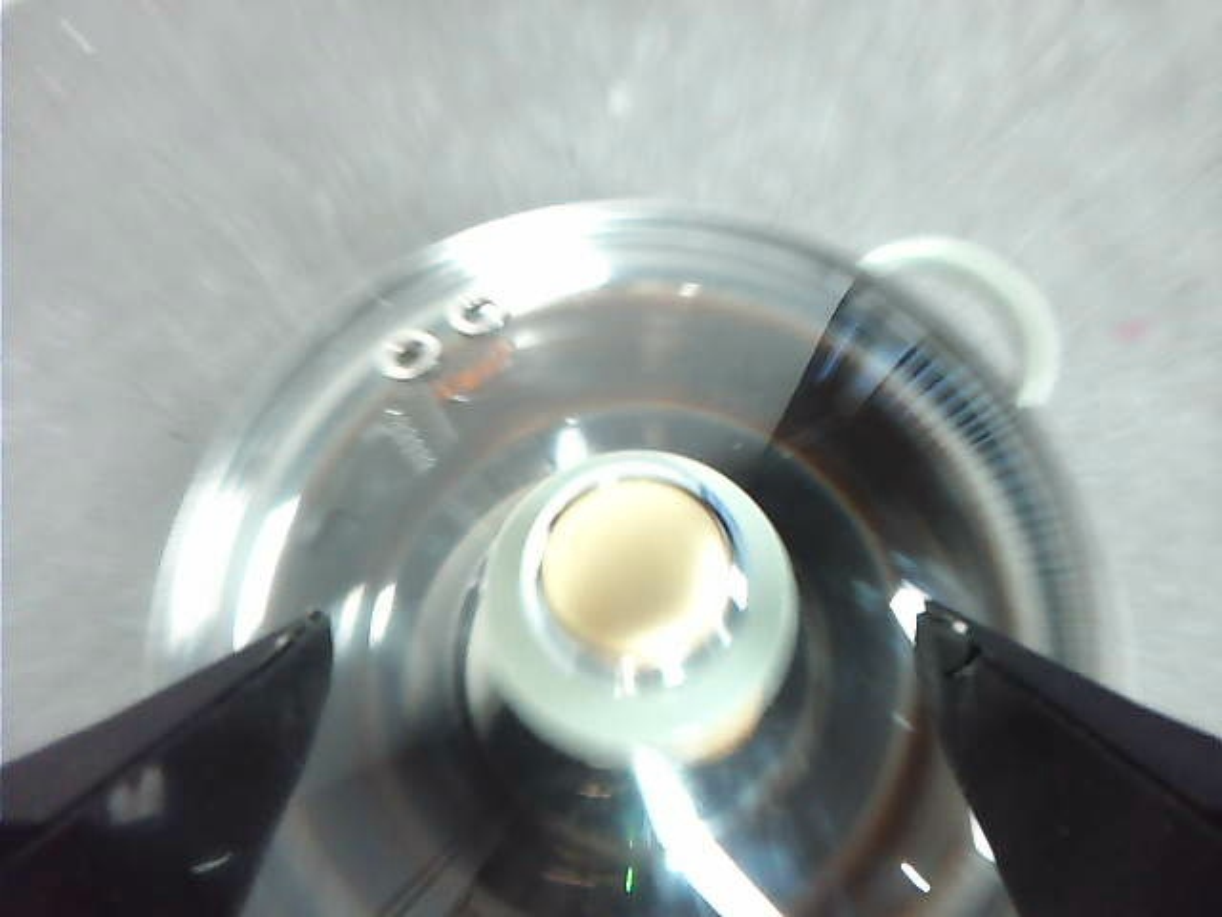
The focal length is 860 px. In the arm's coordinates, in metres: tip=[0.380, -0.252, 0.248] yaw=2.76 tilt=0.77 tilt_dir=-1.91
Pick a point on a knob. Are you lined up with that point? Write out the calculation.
Knob: at (631, 610)
Where the gripper would land if lowered straight down: (636, 684)
Gap right in the image ~ -0.001 m
Gap up in the image ~ 0.014 m
Image right, in the arm's axes = (cos(yaw), sin(yaw)) = (cos(2.76), sin(2.76)) = (-0.928, 0.372)
Image up, in the arm's axes = (-sin(yaw), cos(yaw)) = (-0.372, -0.928)
Move = gap right * image right + gap up * image up = -0.001 * (-0.928, 0.372) + 0.014 * (-0.372, -0.928) = (-0.004, -0.013) m
Goal = tip + move = (0.380, -0.252) + (-0.004, -0.013) = (0.376, -0.265) m
Distance to move = sqrt((-0.004)**2 + (-0.013)**2) = 0.014 m
Lined up (within 0.02 m)? 0.014 < 0.02, so yes
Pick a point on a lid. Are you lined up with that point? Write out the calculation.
Lid: at (342, 476)
Where the gripper would land if lowered straight down: (636, 684)
Gap right in the image ~ -0.088 m
Gap up in the image ~ 0.070 m
Image right, in the arm's axes = (cos(yaw), sin(yaw)) = (cos(2.76), sin(2.76)) = (-0.928, 0.372)
Image up, in the arm's axes = (-sin(yaw), cos(yaw)) = (-0.372, -0.928)
Move = gap right * image right + gap up * image up = -0.088 * (-0.928, 0.372) + 0.070 * (-0.372, -0.928) = (0.056, -0.098) m
Goal = tip + move = (0.380, -0.252) + (0.056, -0.098) = (0.436, -0.350) m
Distance to move = sqrt(0.056**2 + (-0.098)**2) = 0.113 m
Lined up (within 0.02 m)? 0.113 >= 0.02, so no
